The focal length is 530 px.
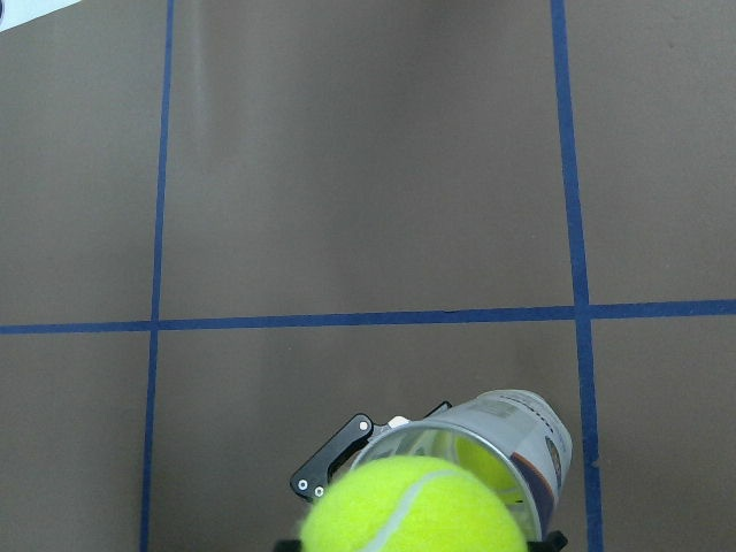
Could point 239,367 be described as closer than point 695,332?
No

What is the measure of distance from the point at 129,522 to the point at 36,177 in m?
0.42

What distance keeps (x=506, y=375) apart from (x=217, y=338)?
0.882ft

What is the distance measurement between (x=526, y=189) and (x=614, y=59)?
11.2 cm

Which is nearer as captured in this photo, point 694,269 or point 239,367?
point 694,269

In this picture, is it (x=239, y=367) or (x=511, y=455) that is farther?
(x=239, y=367)

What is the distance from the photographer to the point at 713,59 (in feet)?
1.19

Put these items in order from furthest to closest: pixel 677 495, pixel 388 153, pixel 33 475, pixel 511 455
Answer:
pixel 33 475 → pixel 388 153 → pixel 677 495 → pixel 511 455

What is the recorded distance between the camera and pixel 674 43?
374mm

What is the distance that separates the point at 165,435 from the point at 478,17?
473 mm

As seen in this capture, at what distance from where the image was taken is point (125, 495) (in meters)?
0.53

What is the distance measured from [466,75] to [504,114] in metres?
0.05

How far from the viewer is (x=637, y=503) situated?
348 millimetres

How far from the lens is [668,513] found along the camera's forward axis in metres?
0.34

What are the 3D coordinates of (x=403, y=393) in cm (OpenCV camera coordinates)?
(2.8, 9.5, 42.2)

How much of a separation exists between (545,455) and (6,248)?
67.4 cm

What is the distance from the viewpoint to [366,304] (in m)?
0.45

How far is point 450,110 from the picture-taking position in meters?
0.44

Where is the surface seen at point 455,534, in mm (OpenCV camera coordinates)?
(22, 64, 131)

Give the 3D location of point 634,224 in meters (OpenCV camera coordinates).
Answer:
(0.186, -0.034, 0.370)

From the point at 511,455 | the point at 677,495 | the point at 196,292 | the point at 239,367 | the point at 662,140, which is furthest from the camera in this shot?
the point at 196,292

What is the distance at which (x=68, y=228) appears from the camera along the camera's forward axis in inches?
23.89

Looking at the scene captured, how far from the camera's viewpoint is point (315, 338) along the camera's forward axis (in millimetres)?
460
